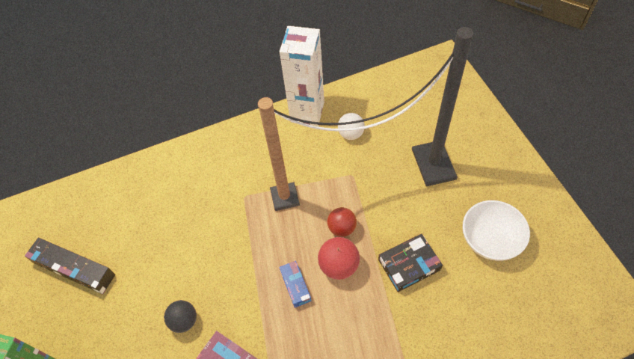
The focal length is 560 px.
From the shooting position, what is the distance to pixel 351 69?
97.08 inches

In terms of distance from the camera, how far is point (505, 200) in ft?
3.631

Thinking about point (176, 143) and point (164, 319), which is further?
point (176, 143)

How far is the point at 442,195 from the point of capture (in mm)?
1120

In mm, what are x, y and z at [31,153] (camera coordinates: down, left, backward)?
(-108, 1189, -2322)

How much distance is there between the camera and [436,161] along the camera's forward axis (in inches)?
44.16

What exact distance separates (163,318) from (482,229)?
0.623 metres

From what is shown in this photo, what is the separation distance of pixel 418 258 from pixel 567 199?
0.335 meters

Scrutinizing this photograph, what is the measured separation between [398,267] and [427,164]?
240mm

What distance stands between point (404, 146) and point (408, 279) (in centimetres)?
30.8

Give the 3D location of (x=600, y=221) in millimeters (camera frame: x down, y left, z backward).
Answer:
(154, -1036, -2033)

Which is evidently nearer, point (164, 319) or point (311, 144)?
point (164, 319)

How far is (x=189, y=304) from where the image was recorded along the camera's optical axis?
3.235ft

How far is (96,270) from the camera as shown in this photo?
1.034 m

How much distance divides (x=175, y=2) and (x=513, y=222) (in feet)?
7.261

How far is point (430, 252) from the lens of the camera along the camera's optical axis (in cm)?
102.9

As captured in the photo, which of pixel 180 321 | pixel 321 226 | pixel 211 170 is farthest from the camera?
pixel 211 170

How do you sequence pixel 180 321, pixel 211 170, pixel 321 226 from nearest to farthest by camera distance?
pixel 180 321, pixel 321 226, pixel 211 170

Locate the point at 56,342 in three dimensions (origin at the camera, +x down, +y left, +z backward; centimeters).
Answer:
(29.4, 47.1, -100.8)

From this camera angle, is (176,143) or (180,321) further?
(176,143)

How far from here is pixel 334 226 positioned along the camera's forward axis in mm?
1044

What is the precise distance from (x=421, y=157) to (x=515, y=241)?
9.79 inches

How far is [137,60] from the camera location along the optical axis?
2.562 meters
